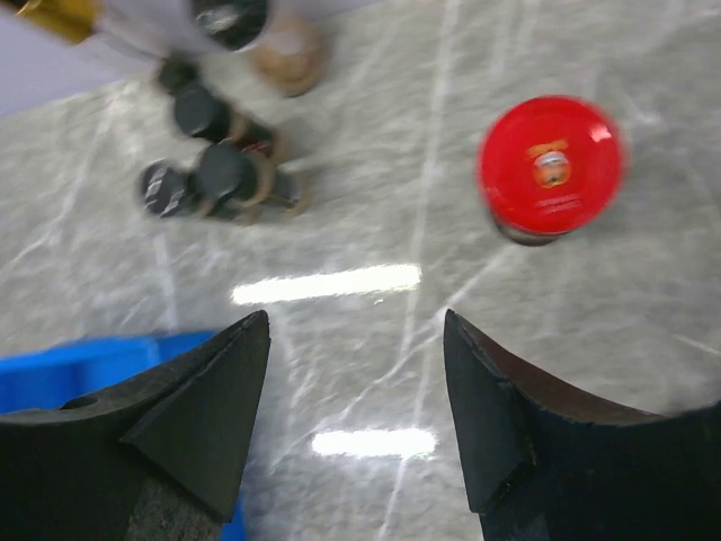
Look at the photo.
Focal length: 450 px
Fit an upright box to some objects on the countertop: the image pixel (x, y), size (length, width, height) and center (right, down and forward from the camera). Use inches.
1. small bottle with black cap: [233, 177]; [1.5, 1.5, 4.2]; [-3.0, -2.5, 13.7] in

